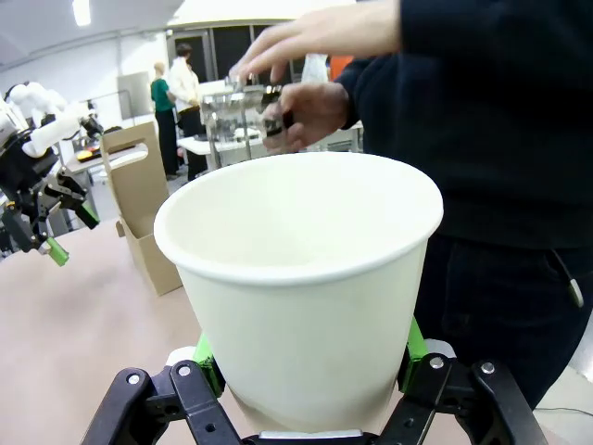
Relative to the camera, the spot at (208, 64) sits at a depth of 5.69 m.
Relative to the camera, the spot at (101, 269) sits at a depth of 0.53 m.
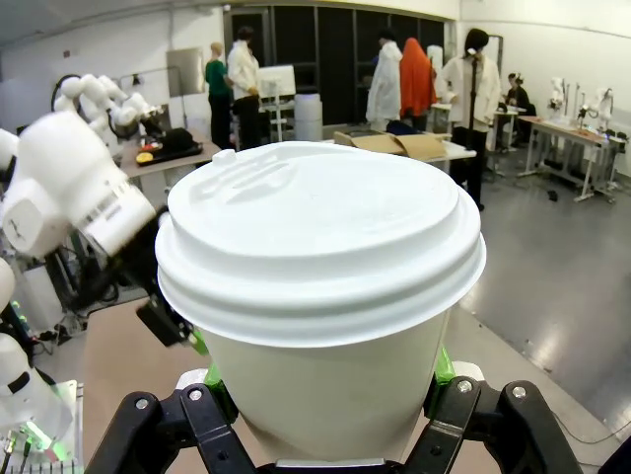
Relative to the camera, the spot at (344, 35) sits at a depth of 6.00 m.
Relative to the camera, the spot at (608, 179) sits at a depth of 3.74 m.
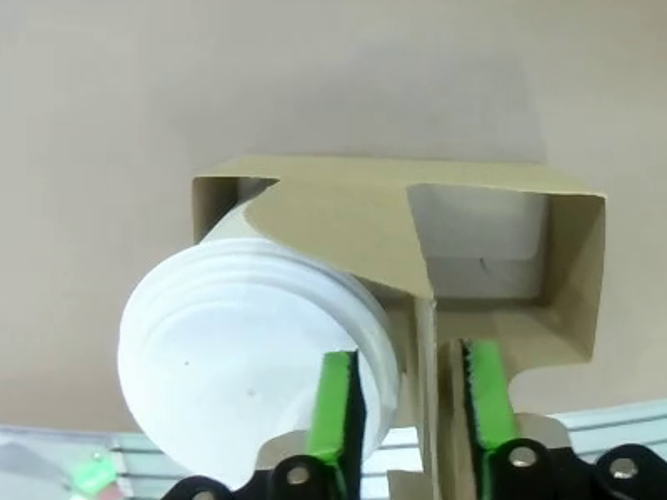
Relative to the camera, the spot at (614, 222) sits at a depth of 0.34 m.
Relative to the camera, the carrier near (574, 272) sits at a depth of 0.31 m.
